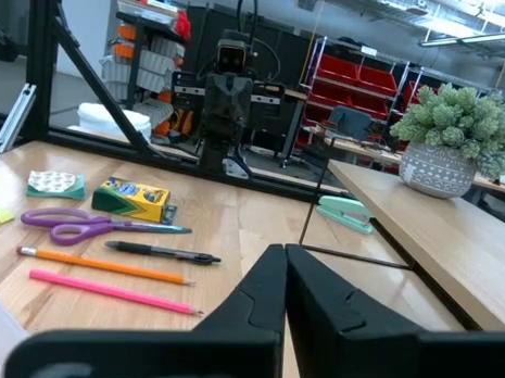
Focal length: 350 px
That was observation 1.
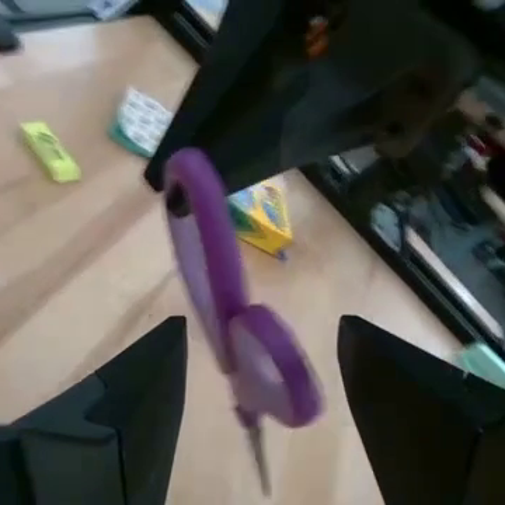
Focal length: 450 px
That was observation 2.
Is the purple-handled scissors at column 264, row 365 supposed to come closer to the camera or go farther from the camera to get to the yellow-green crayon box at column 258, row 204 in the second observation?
Farther
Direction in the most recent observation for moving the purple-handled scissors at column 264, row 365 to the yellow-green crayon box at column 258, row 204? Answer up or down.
Up
